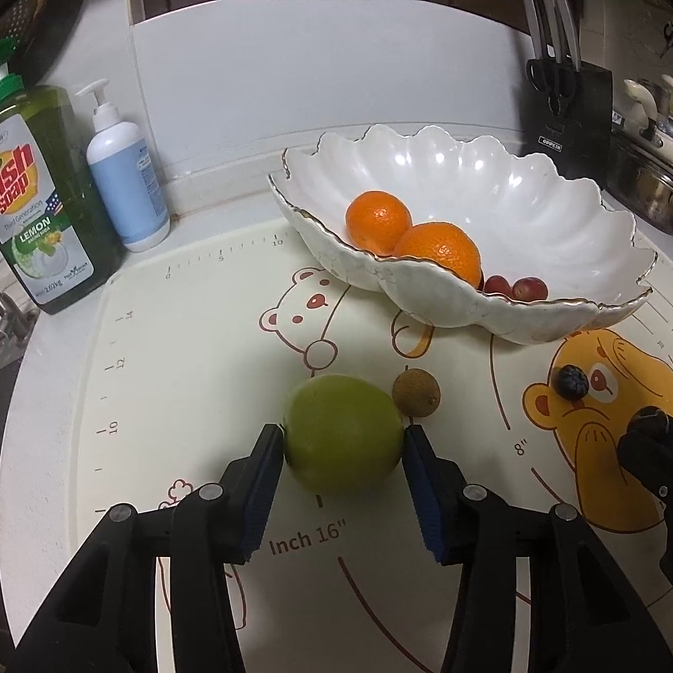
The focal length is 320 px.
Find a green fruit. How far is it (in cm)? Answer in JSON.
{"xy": [344, 426], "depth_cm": 9.6}
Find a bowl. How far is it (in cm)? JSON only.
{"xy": [531, 220], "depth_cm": 24.9}
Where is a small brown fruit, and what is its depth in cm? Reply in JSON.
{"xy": [416, 391], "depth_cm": 13.8}
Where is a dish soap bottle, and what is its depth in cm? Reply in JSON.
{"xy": [117, 150], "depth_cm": 18.2}
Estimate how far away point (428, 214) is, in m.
0.263
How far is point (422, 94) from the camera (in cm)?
30.0
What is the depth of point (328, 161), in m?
0.244
